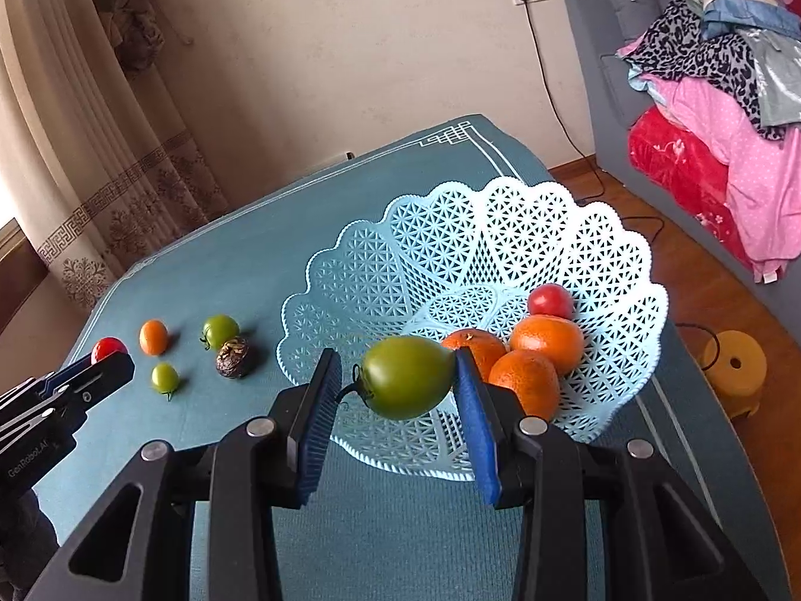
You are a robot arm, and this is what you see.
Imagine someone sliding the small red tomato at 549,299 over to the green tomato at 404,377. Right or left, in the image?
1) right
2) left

2

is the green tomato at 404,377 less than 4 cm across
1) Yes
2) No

1

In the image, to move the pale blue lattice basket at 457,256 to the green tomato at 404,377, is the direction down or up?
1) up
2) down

2

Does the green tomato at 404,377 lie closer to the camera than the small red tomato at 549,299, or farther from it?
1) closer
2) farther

1

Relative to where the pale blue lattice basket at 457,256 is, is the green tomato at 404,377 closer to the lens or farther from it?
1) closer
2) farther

1

